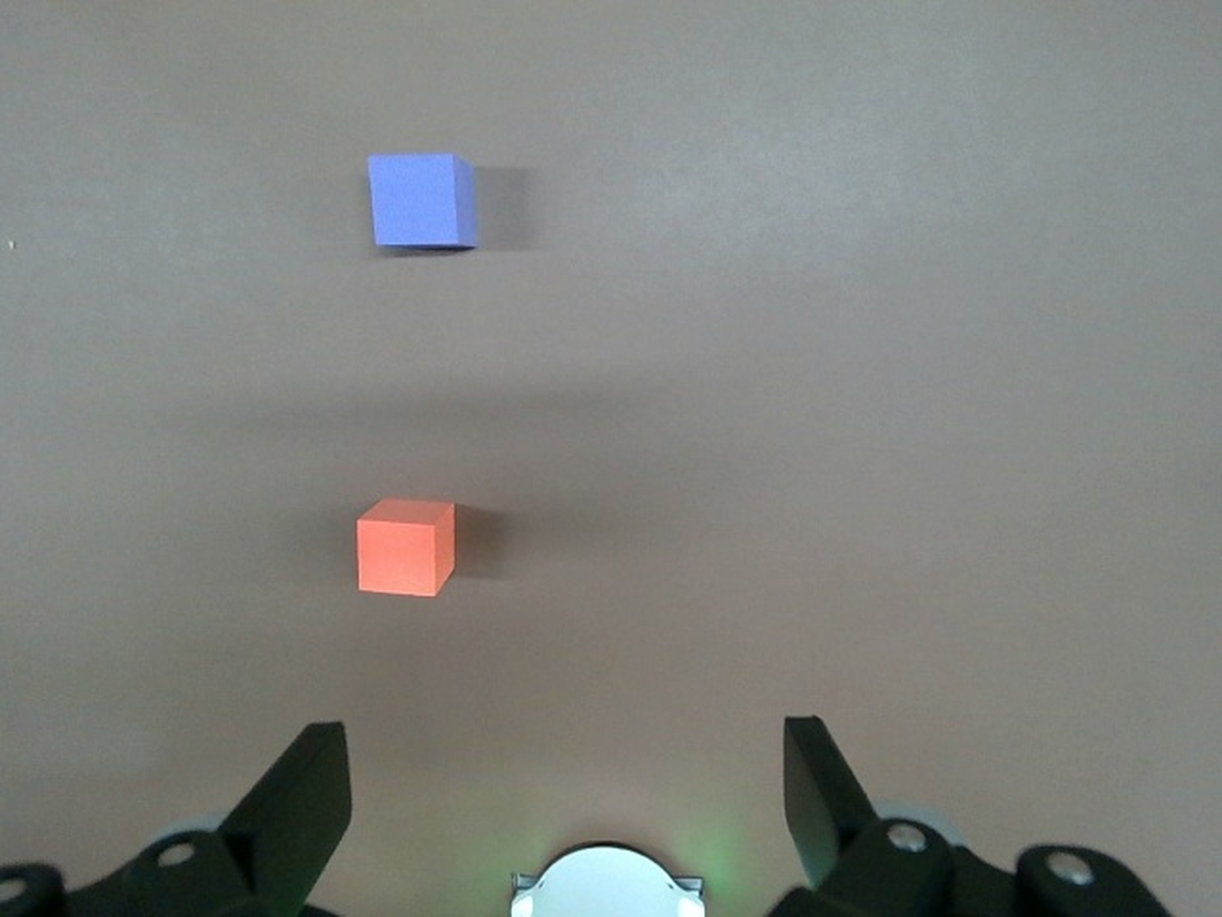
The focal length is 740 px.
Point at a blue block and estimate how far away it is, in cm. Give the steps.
Location: (422, 191)
Endpoints: (373, 200), (474, 200)
Apparent size = 474 - 373 = 101 px
Real size ≈ 7.1 cm
Depth = focal length * real size / apparent size = 740 * 7.1 / 101 = 52.0 cm
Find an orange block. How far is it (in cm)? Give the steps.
Location: (405, 535)
Endpoints: (358, 547), (453, 547)
Apparent size = 453 - 358 = 95 px
Real size ≈ 7.5 cm
Depth = focal length * real size / apparent size = 740 * 7.5 / 95 = 58.4 cm
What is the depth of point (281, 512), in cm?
63.7
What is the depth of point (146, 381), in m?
0.614
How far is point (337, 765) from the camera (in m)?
0.150
